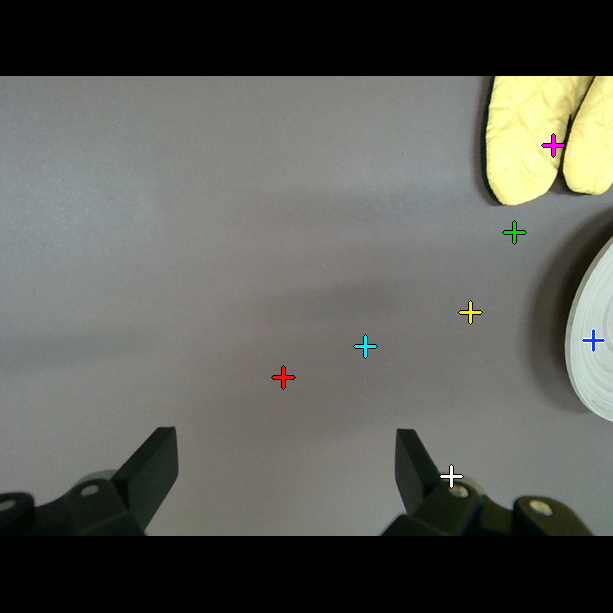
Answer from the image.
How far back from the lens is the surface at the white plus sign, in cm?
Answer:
51.1 centimetres.
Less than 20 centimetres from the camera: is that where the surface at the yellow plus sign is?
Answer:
No.
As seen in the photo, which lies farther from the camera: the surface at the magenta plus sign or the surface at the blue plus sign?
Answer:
The surface at the blue plus sign.
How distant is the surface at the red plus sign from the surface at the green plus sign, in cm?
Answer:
31.9 centimetres.
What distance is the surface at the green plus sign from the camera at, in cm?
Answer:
43.5 centimetres.
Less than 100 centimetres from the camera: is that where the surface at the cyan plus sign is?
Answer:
Yes.
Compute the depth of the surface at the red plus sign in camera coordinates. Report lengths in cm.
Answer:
41.5 centimetres.
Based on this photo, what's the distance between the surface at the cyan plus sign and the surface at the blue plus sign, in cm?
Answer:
30.7 centimetres.
